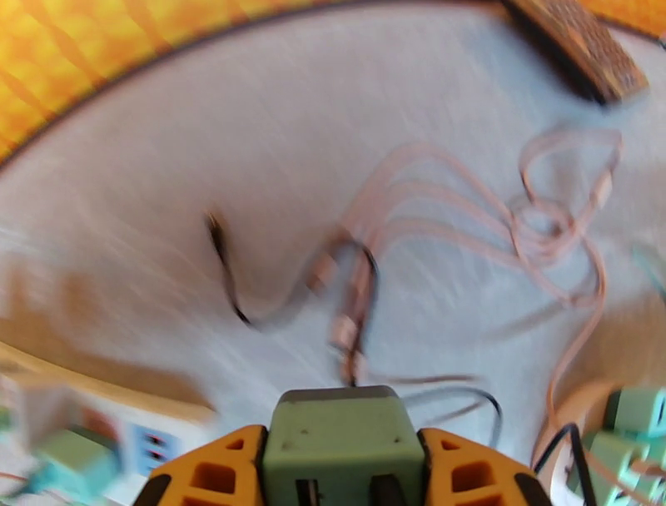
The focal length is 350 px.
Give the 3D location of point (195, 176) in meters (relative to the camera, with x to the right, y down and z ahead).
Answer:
(-0.092, -0.059, 0.209)

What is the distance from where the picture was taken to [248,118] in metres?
0.21

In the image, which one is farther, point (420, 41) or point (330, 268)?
point (420, 41)

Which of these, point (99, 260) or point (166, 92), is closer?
point (99, 260)

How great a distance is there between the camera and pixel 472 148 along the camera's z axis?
0.21m

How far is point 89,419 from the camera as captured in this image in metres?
0.15

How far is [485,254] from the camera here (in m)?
0.20

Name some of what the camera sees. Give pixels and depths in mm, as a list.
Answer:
- grey-green plug [342,416]: 93 mm

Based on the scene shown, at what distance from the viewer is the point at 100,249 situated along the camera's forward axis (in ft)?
0.67

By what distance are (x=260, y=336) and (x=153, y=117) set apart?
182 millimetres

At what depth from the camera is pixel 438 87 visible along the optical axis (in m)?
0.21

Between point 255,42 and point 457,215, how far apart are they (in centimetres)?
20.2

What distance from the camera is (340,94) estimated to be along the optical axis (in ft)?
0.71

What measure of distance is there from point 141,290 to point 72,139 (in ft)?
0.56

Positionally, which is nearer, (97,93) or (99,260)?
(99,260)

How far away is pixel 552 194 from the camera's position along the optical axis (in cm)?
20.0

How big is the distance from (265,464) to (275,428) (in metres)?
0.01

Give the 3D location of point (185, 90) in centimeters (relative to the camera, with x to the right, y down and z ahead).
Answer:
(-11.5, -13.5, 22.2)
